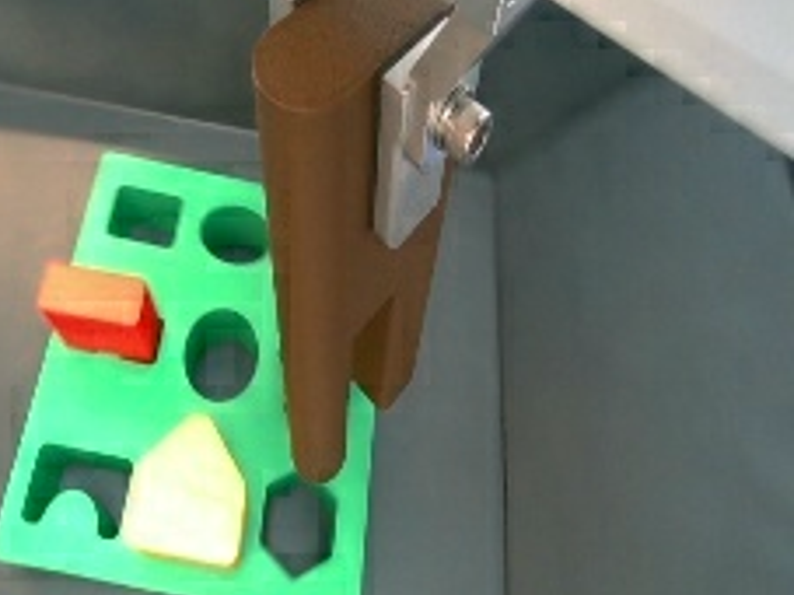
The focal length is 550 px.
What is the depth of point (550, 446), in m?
0.41
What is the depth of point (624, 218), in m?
0.42
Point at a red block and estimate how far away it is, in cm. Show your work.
Pixel: (103, 313)
Edge pixels: (92, 348), (108, 273)
Size in pixels = √((108 - 92)² + (348 - 273)²) = 77 px
Real size ≈ 4.8 cm
Distance from the camera = focal length × real size / size in pixels = 550 × 4.8 / 77 = 34.3 cm
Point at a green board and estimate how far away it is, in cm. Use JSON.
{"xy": [194, 236], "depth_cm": 41.4}
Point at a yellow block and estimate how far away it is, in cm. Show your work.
Pixel: (187, 498)
Edge pixels: (131, 491), (243, 491)
Size in pixels = 243 - 131 = 112 px
Real size ≈ 6.2 cm
Distance from the camera = focal length × real size / size in pixels = 550 × 6.2 / 112 = 30.4 cm
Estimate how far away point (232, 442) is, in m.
0.37
